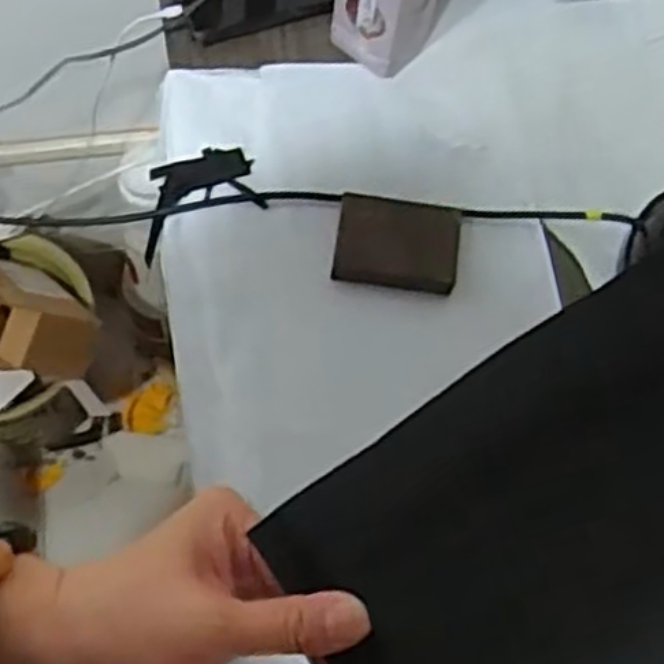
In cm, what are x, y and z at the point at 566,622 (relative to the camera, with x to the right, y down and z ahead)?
(8.8, 10.9, 37.6)

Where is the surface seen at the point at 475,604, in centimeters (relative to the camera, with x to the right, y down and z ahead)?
(5.5, 10.4, 37.8)

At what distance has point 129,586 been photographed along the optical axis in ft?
1.19

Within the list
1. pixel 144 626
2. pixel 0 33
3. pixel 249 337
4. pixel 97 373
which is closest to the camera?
pixel 144 626

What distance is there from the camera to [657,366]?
40.3cm

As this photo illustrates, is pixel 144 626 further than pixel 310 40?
No

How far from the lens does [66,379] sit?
3.876 ft

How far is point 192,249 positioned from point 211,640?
0.48 metres

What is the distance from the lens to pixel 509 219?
0.80 m

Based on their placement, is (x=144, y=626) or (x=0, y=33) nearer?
(x=144, y=626)

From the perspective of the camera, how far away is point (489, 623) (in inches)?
14.80

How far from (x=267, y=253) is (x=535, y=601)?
45.5cm

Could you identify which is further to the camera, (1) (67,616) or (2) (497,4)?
(2) (497,4)

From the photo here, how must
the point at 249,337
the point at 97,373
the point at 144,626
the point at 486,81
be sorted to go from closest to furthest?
the point at 144,626
the point at 249,337
the point at 486,81
the point at 97,373

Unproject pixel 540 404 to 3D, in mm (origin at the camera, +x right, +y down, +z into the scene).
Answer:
(84, 29, 399)

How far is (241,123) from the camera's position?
2.671 feet

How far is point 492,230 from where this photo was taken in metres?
0.80

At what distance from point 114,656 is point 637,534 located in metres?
0.20

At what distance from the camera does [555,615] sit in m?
0.38

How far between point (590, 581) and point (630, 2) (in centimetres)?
67.0

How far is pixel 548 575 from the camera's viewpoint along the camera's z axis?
382mm

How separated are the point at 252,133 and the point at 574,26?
316mm

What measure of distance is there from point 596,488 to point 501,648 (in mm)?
72
